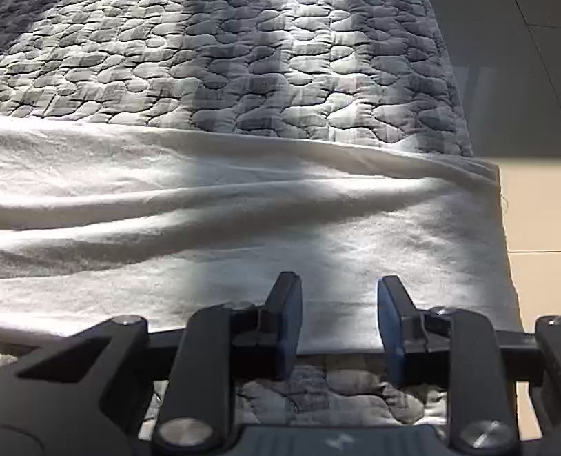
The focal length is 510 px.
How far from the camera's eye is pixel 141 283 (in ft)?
0.687

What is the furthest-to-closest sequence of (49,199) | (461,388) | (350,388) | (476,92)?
(476,92), (49,199), (350,388), (461,388)

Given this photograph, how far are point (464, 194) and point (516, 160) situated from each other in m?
0.611

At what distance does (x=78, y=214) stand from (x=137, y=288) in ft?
0.166

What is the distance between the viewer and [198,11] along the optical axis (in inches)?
13.53

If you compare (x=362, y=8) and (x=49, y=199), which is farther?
(x=362, y=8)

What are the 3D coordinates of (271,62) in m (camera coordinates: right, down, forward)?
(-0.007, -0.099, 0.299)

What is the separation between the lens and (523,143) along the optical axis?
778 mm

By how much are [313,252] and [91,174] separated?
121mm

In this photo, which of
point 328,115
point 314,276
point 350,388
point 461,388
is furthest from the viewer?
point 328,115

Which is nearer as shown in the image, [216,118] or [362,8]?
[216,118]

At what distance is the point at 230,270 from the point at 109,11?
0.860ft

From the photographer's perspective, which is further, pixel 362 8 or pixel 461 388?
pixel 362 8

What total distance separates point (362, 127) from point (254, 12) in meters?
0.138

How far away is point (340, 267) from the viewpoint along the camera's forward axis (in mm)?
208

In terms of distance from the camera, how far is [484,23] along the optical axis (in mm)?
1005

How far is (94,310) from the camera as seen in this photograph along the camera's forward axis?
20.3 cm

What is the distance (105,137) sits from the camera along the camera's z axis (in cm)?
25.8

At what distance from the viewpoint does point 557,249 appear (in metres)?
0.652

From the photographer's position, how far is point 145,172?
24.7 cm

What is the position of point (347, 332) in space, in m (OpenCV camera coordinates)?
(0.024, 0.040, 0.190)

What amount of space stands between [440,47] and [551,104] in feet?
2.166

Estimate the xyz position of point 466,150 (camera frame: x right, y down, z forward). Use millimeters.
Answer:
(98, -40, 256)
